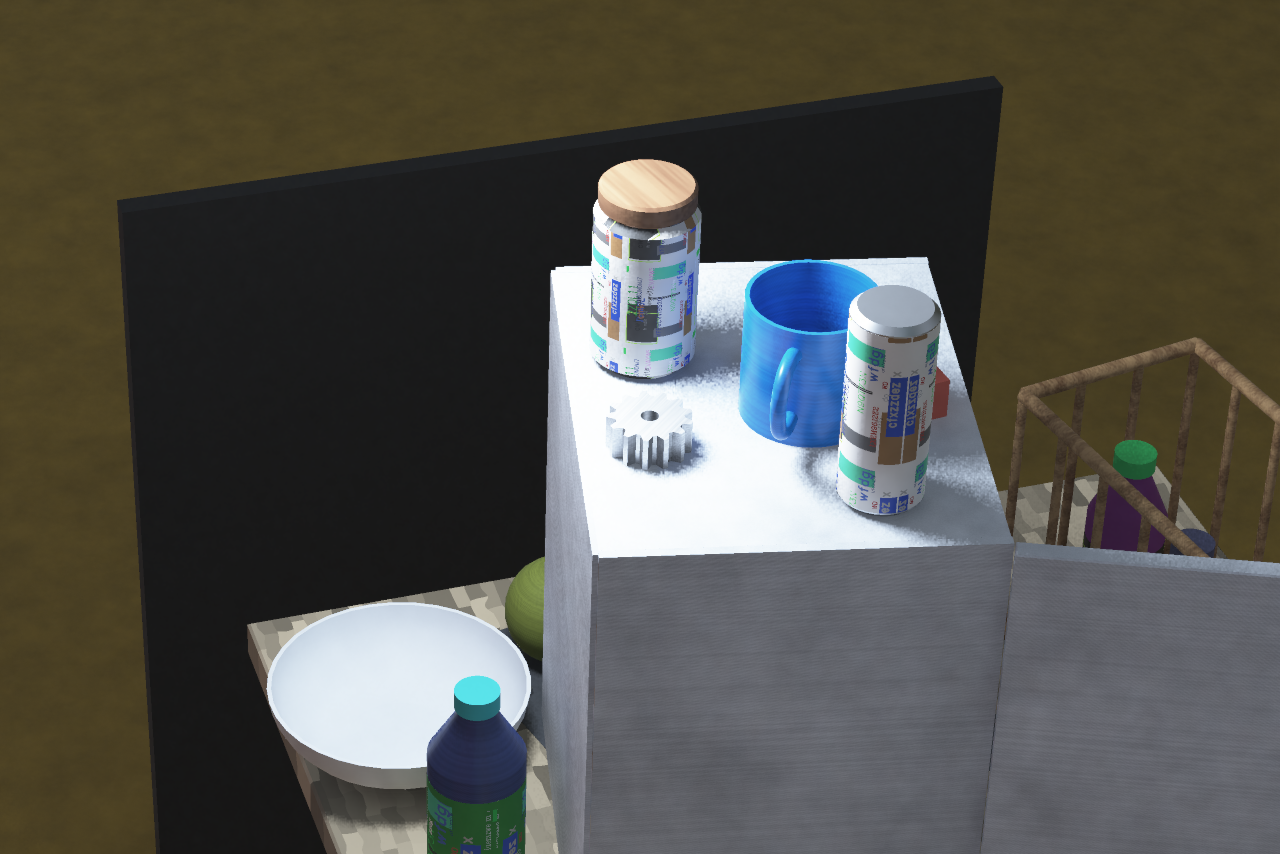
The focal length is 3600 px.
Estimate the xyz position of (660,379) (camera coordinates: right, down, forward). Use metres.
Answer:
(0.013, -0.030, 2.244)

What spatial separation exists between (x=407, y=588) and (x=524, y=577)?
56.6 centimetres

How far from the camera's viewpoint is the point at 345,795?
247.7cm

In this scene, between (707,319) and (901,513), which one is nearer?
(901,513)

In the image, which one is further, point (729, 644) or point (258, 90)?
point (258, 90)

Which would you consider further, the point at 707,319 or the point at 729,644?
the point at 707,319

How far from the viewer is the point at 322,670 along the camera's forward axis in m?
2.55

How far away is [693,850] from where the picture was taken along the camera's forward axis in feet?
7.31

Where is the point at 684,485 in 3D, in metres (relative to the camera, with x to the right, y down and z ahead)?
(0.027, 0.035, 2.153)

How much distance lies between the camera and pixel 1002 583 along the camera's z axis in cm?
213.1

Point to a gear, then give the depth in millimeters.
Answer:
(649, 430), 2161 millimeters

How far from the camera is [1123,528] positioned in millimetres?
2541

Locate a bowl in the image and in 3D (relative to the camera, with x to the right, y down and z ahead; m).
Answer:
(386, 687), at (-0.180, 0.185, 2.564)

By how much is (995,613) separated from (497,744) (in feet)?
1.18

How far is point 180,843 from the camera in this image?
3206 millimetres

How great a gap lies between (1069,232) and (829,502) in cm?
272.7

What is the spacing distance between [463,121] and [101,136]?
498 mm

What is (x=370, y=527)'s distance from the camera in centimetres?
307.6

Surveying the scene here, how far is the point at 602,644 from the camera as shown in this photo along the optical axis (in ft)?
6.98
